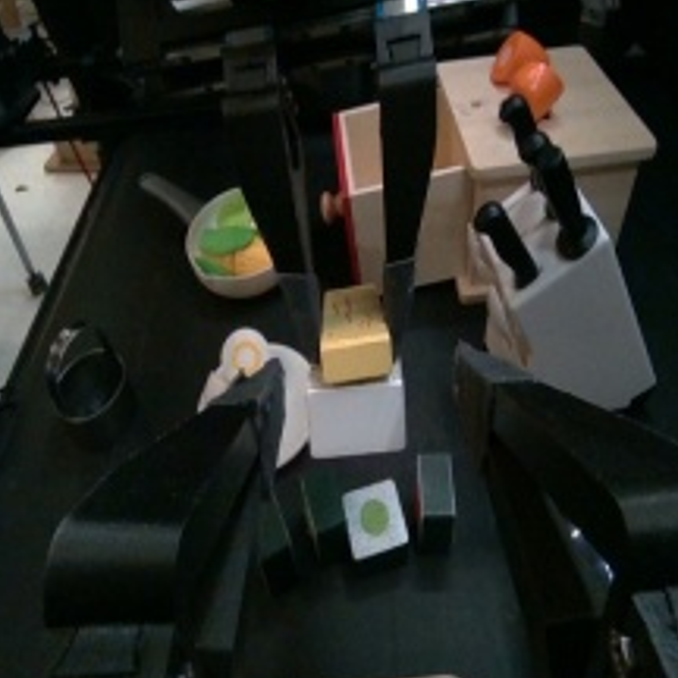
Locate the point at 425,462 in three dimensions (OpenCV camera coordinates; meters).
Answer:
(0.059, 0.064, 0.339)

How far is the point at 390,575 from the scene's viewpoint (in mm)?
343

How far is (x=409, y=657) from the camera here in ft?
1.032

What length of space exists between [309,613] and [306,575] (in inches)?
0.79

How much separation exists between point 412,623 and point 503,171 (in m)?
0.266

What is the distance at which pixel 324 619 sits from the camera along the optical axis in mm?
331

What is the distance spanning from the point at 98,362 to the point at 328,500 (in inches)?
9.41

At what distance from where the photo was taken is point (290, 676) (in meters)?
0.315

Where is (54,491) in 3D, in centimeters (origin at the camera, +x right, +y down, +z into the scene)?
(-23.4, 9.4, 41.1)

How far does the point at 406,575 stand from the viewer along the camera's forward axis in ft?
1.122

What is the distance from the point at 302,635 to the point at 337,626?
0.075 ft

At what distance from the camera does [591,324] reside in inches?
13.26

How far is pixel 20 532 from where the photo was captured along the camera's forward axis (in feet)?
1.288

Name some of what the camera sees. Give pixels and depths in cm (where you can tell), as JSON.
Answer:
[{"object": "egg sushi", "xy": [362, 334]}, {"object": "white knife block", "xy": [579, 324], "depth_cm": 33.6}]

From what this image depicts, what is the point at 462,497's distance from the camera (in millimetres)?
371
